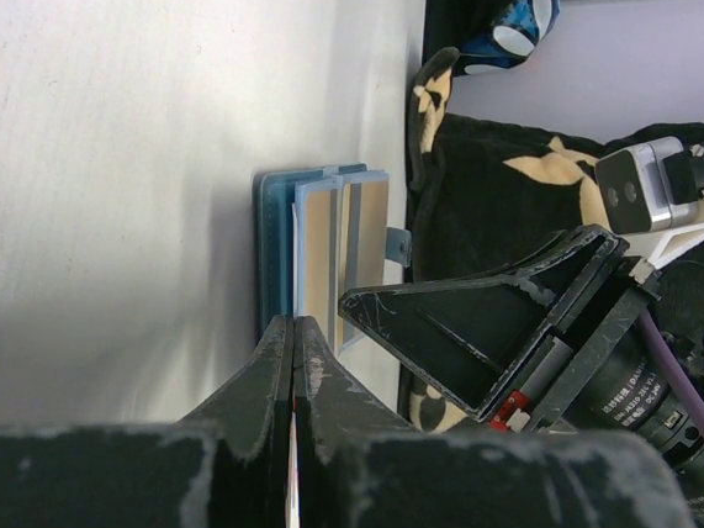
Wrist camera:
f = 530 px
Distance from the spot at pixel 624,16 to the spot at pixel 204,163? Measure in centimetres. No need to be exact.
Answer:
I get 82 centimetres.
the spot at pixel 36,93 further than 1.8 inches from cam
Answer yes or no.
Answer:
yes
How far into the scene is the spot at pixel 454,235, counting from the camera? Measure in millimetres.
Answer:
Its depth is about 501 millimetres.
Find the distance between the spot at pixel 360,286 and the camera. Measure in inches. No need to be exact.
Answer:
About 11 inches from the camera.
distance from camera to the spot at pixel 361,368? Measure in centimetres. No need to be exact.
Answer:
Approximately 38 centimetres.
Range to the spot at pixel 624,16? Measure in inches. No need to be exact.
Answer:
About 31 inches.
